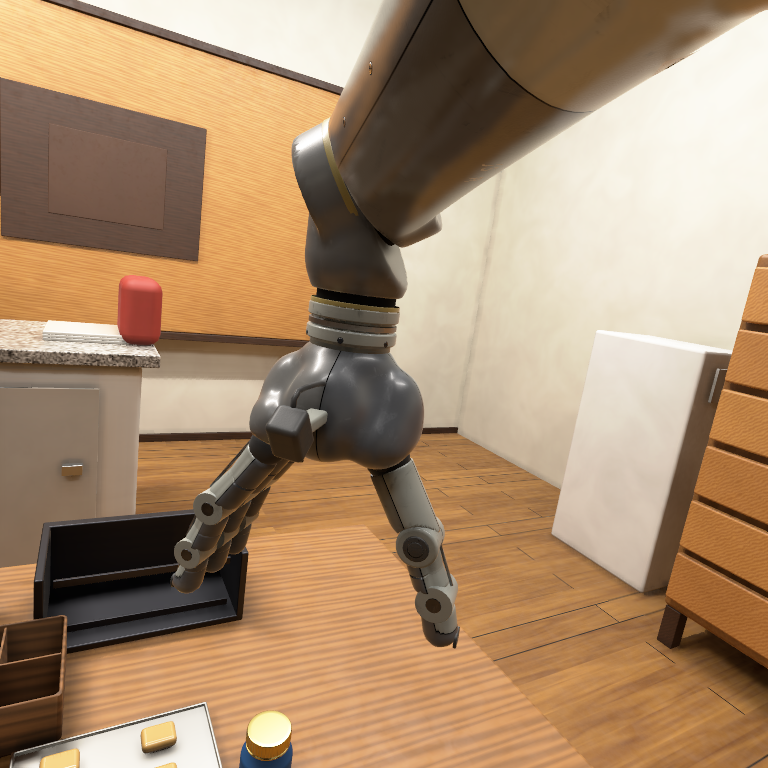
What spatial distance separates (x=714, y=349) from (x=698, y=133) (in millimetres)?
1496

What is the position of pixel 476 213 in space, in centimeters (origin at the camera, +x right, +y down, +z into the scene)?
(83.9, -154.6, 477.9)

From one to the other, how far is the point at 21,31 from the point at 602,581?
14.328 ft

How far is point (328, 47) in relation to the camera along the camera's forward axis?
3.831 meters

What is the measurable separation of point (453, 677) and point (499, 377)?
405.3 cm

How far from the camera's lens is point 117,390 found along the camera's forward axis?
2.088m

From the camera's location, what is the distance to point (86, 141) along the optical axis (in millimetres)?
3143

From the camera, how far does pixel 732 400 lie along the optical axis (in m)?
2.096

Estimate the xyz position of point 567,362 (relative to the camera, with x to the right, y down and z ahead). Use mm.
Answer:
(1424, -167, 4089)

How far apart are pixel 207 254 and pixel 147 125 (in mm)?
837

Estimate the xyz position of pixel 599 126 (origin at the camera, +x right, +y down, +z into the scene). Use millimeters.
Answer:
(1586, -1896, 3880)

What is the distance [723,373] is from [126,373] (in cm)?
270.5

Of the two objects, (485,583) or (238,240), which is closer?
(485,583)

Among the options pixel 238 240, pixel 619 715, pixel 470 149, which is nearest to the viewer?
pixel 470 149

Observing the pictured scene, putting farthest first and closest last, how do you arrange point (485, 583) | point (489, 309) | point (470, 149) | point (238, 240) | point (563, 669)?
point (489, 309) > point (238, 240) > point (485, 583) > point (563, 669) > point (470, 149)

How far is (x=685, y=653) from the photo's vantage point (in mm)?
2324

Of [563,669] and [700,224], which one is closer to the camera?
[563,669]

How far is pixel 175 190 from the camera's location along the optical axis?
3433mm

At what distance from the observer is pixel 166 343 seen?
3.799 meters

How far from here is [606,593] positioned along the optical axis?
2720 mm

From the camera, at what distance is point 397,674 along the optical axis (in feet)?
2.758

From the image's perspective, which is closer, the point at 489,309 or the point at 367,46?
the point at 367,46

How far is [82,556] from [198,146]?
10.489 feet
